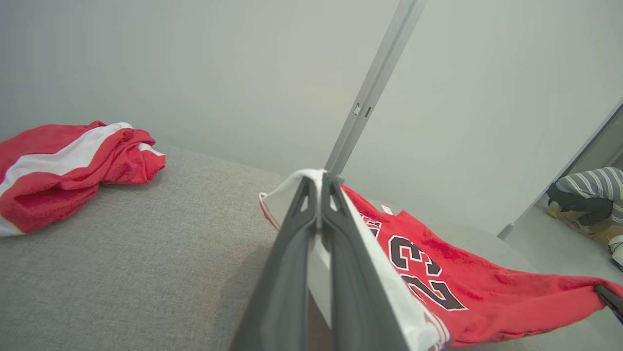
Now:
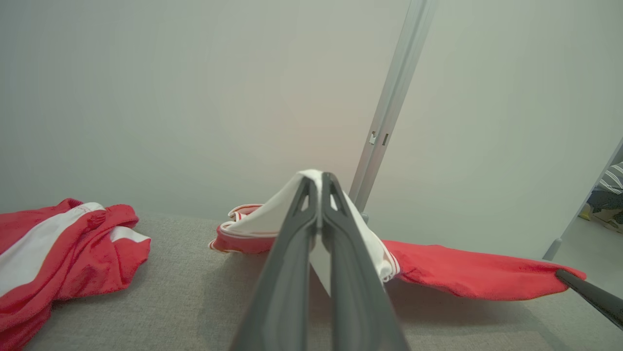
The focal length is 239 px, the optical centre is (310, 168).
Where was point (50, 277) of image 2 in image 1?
[99, 165]
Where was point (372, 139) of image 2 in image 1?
[356, 110]
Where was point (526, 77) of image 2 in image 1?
[504, 72]
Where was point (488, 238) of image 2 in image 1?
[448, 212]
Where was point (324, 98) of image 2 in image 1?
[317, 66]
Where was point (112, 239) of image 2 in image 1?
[140, 149]
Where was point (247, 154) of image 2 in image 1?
[245, 107]
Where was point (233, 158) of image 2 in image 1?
[232, 109]
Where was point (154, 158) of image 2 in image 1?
[163, 100]
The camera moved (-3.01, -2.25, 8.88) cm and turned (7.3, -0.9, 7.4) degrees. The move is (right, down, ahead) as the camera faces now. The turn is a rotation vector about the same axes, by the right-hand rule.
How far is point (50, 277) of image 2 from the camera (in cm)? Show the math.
In image 1: (99, 165)
Lens distortion: too large to triangulate
Estimated depth ~ 16.6 cm
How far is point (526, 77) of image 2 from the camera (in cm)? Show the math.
In image 1: (504, 72)
Lens distortion: too large to triangulate
Estimated depth ~ 56.9 cm
